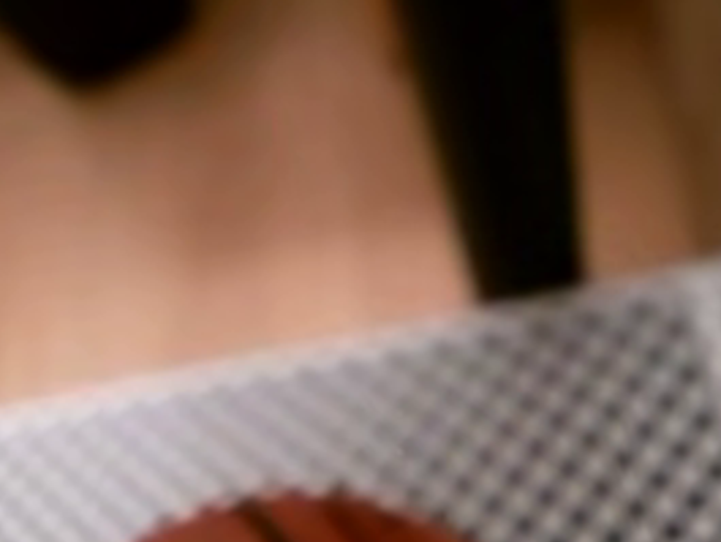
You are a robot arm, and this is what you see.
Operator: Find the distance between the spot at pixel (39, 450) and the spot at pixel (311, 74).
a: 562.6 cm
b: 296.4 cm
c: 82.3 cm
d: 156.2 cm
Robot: c
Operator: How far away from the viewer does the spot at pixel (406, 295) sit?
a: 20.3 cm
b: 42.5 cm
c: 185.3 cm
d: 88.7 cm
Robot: d
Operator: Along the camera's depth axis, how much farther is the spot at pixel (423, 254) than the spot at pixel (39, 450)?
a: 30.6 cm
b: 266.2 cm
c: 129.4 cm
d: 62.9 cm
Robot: d
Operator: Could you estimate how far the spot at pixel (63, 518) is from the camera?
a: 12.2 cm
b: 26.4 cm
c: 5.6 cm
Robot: b
